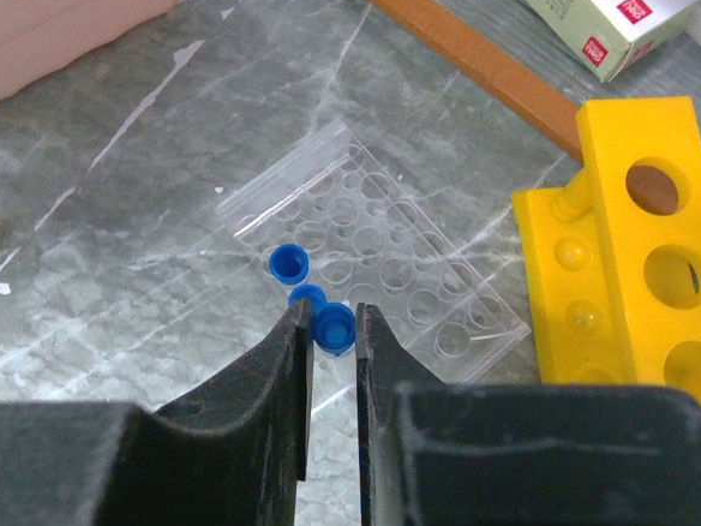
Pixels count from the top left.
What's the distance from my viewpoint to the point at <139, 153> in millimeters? 289 millimetres
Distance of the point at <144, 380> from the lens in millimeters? 254 millimetres
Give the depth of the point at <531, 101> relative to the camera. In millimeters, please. 263 millimetres
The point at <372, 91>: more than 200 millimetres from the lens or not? yes
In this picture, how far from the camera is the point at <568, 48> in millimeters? 279 millimetres
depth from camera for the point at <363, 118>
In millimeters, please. 289 millimetres
